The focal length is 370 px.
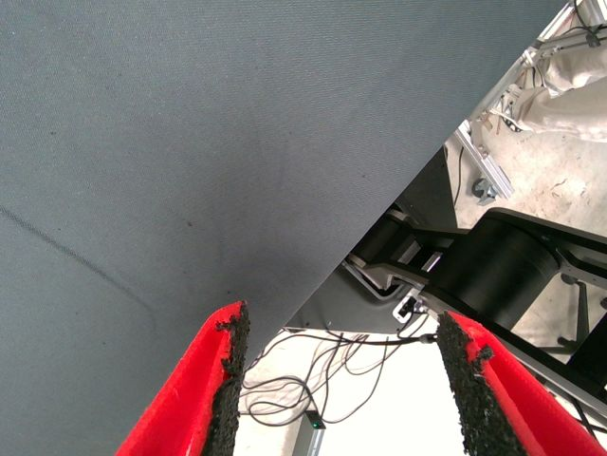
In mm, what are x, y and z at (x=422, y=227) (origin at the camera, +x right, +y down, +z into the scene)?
(237, -9, 775)

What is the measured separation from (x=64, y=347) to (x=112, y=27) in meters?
0.160

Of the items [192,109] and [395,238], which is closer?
[192,109]

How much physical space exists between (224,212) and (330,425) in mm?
1455

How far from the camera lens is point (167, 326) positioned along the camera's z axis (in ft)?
0.678

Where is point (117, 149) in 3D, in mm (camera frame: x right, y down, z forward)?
(-94, -40, 179)

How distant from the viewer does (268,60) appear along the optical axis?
7.64 inches

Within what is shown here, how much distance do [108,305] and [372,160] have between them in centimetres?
17.1

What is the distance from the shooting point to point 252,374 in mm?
1264

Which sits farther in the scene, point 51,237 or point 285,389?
point 285,389

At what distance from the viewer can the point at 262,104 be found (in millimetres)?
198

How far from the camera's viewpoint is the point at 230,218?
20.6 centimetres

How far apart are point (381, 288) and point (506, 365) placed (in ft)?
2.774

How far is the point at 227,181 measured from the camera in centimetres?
20.1

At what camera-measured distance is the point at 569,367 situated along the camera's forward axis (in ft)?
1.184

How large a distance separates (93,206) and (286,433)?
141.5cm

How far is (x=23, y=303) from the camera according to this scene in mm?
179

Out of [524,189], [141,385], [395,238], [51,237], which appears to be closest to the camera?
[51,237]

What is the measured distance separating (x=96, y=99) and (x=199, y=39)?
5.7 cm

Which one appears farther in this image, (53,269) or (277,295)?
(277,295)

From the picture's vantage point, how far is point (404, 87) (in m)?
0.226

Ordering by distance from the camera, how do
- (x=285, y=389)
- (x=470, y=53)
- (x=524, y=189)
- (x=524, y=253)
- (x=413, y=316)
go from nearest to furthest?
(x=470, y=53) < (x=524, y=253) < (x=413, y=316) < (x=285, y=389) < (x=524, y=189)

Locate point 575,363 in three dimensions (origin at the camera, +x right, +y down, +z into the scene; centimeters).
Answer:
(26.5, 13.1, 36.5)
